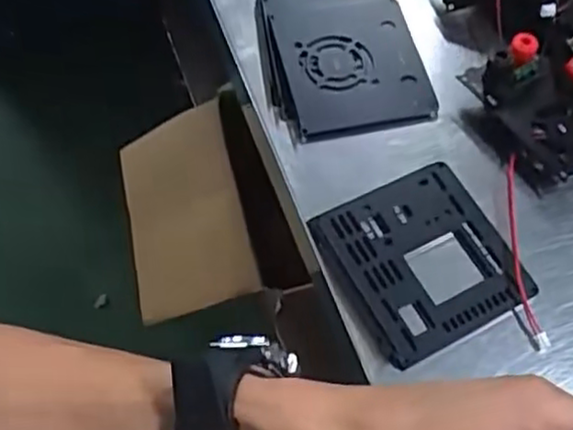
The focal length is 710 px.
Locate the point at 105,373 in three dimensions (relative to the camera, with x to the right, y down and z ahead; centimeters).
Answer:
(-8.2, 7.3, 33.0)

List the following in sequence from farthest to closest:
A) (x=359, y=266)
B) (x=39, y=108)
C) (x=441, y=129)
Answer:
1. (x=39, y=108)
2. (x=441, y=129)
3. (x=359, y=266)

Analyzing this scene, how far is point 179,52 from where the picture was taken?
1.62m

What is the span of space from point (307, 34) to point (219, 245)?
25.61 inches

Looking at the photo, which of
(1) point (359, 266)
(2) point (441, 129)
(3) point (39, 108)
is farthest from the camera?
(3) point (39, 108)

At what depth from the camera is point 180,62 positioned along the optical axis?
164.0 cm

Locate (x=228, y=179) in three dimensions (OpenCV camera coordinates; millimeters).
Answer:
(-79, -48, 1024)

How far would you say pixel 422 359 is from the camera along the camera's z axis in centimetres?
35.2

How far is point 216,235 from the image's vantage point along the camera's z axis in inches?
42.49

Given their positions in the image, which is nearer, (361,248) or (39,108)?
(361,248)

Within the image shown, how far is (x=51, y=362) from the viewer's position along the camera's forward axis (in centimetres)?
34.0

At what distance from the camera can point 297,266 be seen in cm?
106.7

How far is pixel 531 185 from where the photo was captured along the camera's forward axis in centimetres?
40.1

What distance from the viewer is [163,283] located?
114.2cm

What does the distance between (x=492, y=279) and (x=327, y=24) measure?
203 millimetres

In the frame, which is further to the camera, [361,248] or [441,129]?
[441,129]

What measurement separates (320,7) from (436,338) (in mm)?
241

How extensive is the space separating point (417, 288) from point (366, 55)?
164 mm

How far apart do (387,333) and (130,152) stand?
773 mm

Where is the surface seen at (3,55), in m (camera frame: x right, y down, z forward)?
(-0.560, -0.314, 1.528)

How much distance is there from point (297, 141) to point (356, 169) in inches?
1.65

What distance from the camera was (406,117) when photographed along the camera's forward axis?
435 mm
